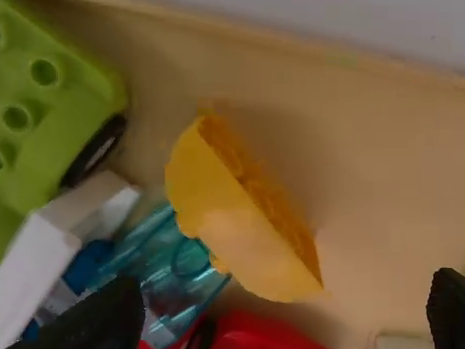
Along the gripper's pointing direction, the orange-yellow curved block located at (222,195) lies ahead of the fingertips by 0.025m.
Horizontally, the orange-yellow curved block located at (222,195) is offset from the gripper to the left.
